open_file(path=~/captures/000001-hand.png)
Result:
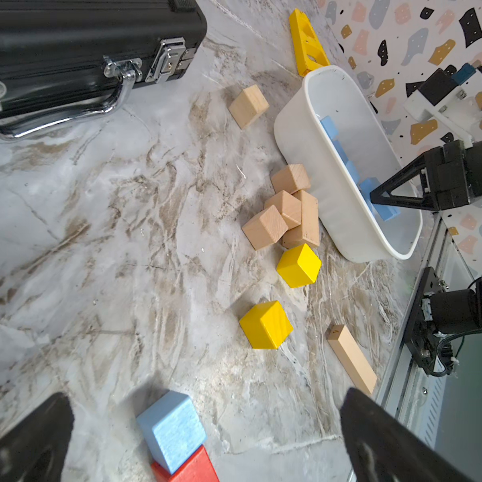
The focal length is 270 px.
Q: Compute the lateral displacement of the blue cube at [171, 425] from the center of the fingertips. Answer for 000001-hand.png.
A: 2.2 centimeters left
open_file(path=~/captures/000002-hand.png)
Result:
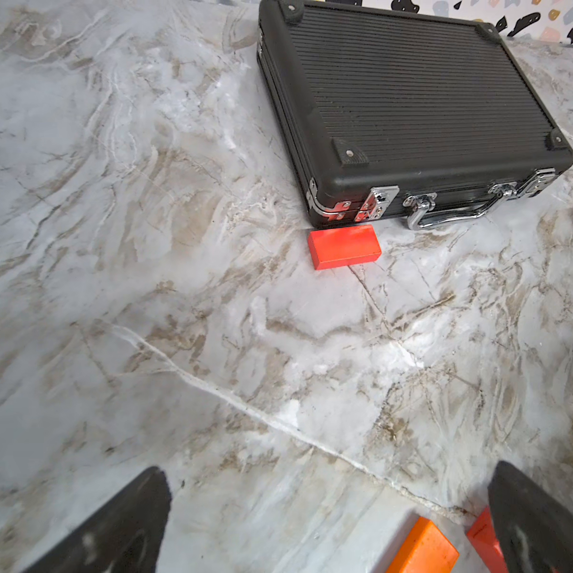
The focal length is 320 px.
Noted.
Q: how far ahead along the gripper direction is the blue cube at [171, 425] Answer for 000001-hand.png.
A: 4.2 centimeters
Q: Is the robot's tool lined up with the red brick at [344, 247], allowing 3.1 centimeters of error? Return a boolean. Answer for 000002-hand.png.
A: True
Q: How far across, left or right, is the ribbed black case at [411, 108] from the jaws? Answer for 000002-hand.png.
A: 7.6 centimeters right
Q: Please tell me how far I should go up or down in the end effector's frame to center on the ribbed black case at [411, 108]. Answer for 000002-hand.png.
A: 10.0 centimeters up
